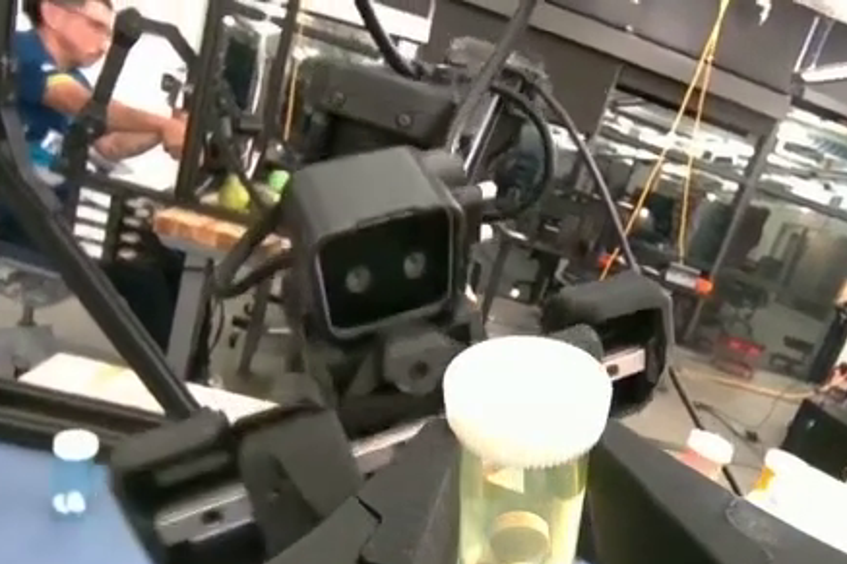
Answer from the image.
- Distance of the white cap located at <528, 404> relative to the greenish medicine bottle located at <514, 553>? No need to be exact. Spell it out.
- Three centimetres.
